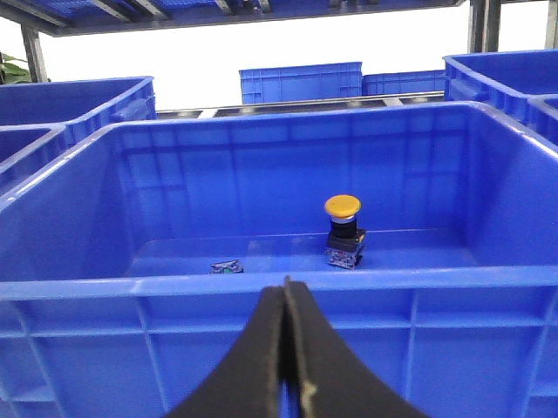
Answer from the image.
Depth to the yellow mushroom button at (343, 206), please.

The depth is 458 mm.

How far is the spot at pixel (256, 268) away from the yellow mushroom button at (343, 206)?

That's roughly 127 mm.

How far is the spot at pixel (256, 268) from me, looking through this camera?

It's about 500 mm away.

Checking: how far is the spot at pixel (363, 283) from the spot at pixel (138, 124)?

381 mm or so.

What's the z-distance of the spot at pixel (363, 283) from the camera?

It's about 207 mm away.

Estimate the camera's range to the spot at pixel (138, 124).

I'd estimate 503 mm.

